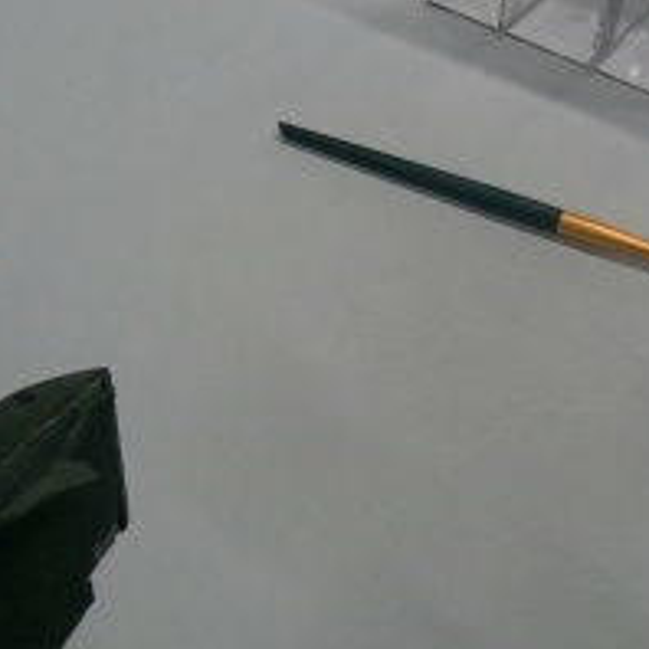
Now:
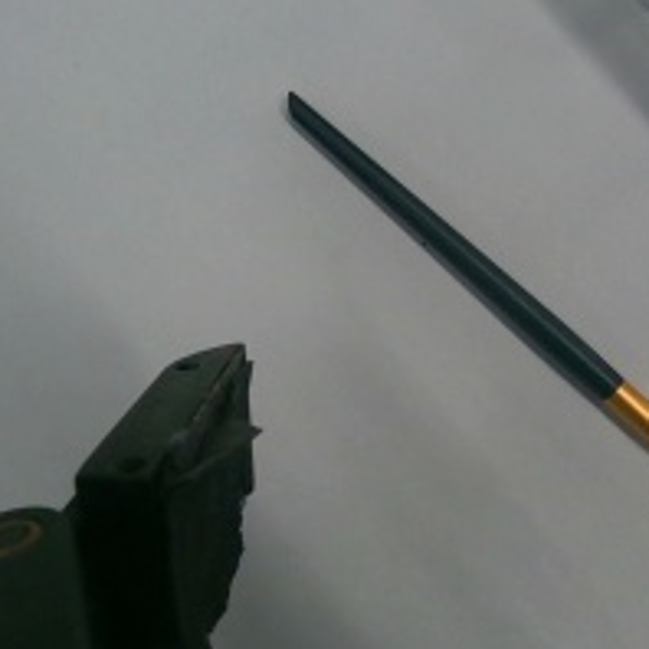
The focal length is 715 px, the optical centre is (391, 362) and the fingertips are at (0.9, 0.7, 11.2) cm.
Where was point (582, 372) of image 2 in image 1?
[533, 217]
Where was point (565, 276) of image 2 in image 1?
[499, 175]
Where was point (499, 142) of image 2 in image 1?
[428, 119]
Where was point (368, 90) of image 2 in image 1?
[331, 112]
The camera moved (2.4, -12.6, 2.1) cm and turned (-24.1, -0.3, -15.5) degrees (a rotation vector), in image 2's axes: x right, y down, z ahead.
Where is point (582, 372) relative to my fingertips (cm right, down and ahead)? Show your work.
Match in image 1: (533, 217)
Lens distortion: small
With the camera's turn undone = (533, 217) rotated by (24.1, 0.3, 15.5) degrees = (650, -87)
Shift in y = -87 - 372 = -459 px
Pixels from centre = -87 - 362 = -449 px
Depth = (focal length × move down - pixels from centre × move ahead) / shift = (715 × (-12.6) - (-449) × 2.1) / (-459) = (-9009 - (-942.9)) / (-459) = -8066.1 / (-459) = 17.6 cm
Right of the camera = (x - centre x) × depth / focal length = (582 - 391) × 17.6 / 715 = 4.7 cm
Down from the camera = (y - centre y) × depth / focal length = (372 - 362) × 17.6 / 715 = 0.2 cm
Offset = (right, down, depth) - fingertips = (4.7, 0.2, 17.6) - (0.9, 0.7, 11.2) = (3.8, -0.5, 6.4) cm
Between the fingers? no
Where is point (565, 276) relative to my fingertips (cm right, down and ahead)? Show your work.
Match in image 1: (499, 175)
Lens distortion: small
With the camera's turn undone = (499, 175) rotated by (24.1, 0.3, 15.5) degrees = (631, -158)
Shift in y = -158 - 276 = -434 px
Pixels from centre = -158 - 362 = -520 px
Depth = (focal length × move down - pixels from centre × move ahead) / shift = (715 × (-12.6) - (-520) × 2.1) / (-434) = (-9009 - (-1092)) / (-434) = -7917 / (-434) = 18.2 cm
Right of the camera = (x - centre x) × depth / focal length = (565 - 391) × 18.2 / 715 = 4.4 cm
Down from the camera = (y - centre y) × depth / focal length = (276 - 362) × 18.2 / 715 = -2.2 cm
Offset = (right, down, depth) - fingertips = (4.4, -2.2, 18.2) - (0.9, 0.7, 11.2) = (3.5, -2.9, 7.0) cm
Between the fingers? no
